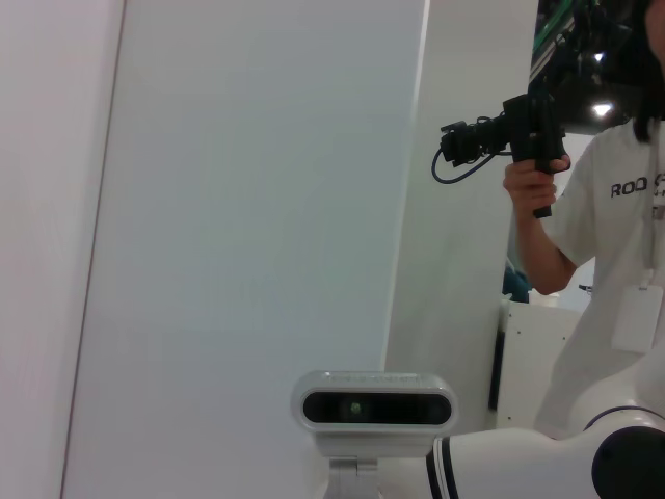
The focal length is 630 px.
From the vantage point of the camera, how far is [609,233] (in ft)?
3.524

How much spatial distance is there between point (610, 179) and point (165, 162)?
0.760m

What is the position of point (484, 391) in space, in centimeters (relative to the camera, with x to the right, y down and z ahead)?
(46.2, 40.6, 185.1)

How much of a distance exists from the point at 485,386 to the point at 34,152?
149.9 centimetres

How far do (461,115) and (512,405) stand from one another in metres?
0.860

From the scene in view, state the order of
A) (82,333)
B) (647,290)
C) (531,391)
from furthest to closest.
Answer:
(531,391), (647,290), (82,333)

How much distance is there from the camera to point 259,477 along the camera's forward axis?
814mm

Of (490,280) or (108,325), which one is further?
(490,280)

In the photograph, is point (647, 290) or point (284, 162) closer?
point (284, 162)

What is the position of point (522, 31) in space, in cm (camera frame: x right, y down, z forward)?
(59.8, -67.3, 194.9)

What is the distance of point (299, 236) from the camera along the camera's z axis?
80.6 cm

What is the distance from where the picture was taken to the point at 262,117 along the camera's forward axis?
80.5cm

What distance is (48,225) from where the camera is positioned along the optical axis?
70.8 centimetres

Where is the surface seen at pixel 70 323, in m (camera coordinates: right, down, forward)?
(-0.318, 0.089, 0.794)

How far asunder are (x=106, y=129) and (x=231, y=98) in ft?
0.536

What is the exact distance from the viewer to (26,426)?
726 millimetres

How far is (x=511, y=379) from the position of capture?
5.784ft

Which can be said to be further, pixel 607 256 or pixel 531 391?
pixel 531 391

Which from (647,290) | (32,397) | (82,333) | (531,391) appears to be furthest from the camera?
(531,391)

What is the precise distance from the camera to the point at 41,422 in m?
0.758

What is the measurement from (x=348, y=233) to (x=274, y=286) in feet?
0.381

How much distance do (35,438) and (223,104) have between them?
1.514 feet

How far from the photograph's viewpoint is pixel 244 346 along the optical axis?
812 millimetres
